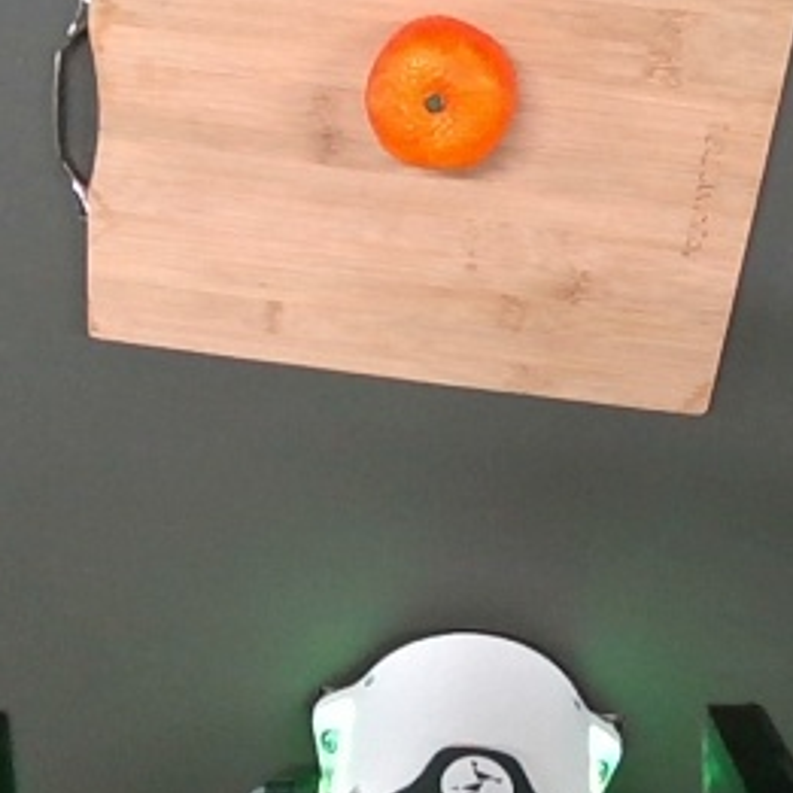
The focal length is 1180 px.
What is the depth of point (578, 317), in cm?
60.5
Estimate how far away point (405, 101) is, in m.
0.508
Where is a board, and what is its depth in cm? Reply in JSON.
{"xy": [244, 202], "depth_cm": 58.7}
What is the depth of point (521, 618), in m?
0.689
